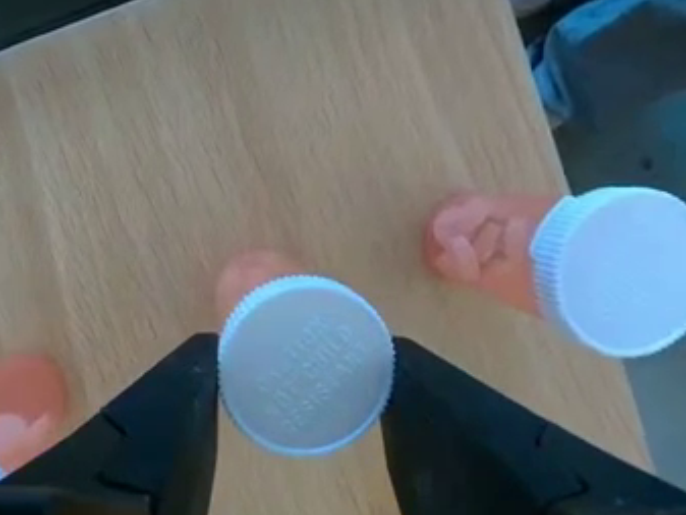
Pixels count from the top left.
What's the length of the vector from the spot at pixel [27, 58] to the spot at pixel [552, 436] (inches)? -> approximately 5.1 inches
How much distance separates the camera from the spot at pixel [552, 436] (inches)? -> approximately 3.0 inches
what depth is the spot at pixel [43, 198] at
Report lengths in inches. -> approximately 5.6 inches
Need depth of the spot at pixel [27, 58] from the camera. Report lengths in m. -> approximately 0.138 metres
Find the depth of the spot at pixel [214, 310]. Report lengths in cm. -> approximately 15.4 centimetres
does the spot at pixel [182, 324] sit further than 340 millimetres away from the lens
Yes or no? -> no
